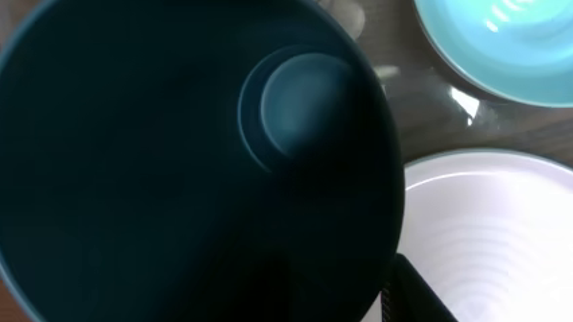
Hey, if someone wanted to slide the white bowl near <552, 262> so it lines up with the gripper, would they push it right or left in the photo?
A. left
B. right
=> A
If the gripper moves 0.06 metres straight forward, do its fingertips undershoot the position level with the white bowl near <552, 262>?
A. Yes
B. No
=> A
